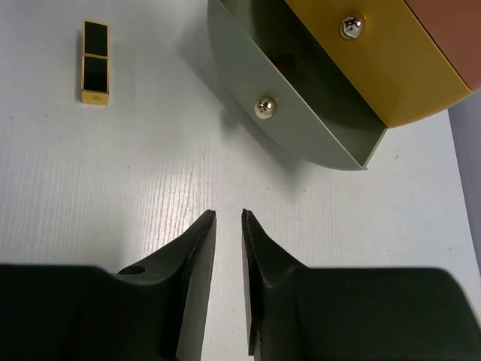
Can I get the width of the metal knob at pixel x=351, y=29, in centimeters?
2.0 centimetres.

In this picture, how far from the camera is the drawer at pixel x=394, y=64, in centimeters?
26.6 centimetres.

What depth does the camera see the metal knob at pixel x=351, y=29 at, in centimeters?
25.5 centimetres.

